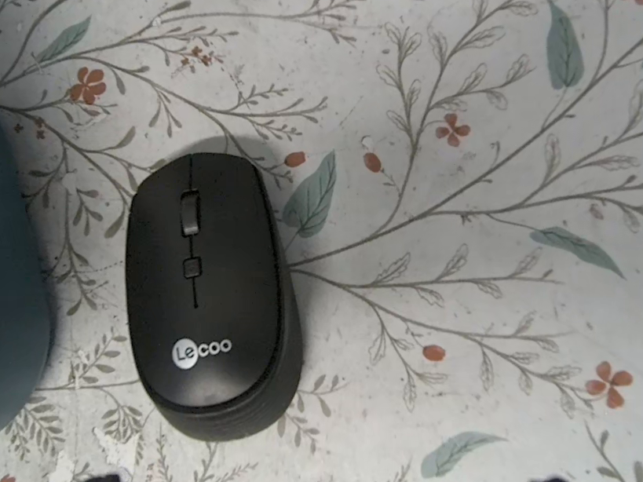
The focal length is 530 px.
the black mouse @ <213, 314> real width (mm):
59
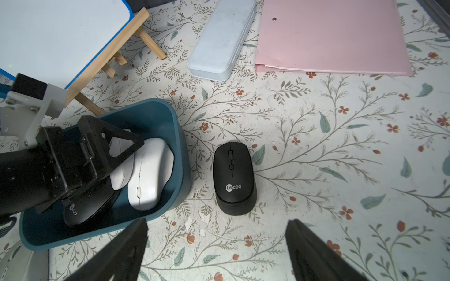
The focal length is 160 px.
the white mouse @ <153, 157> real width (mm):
56
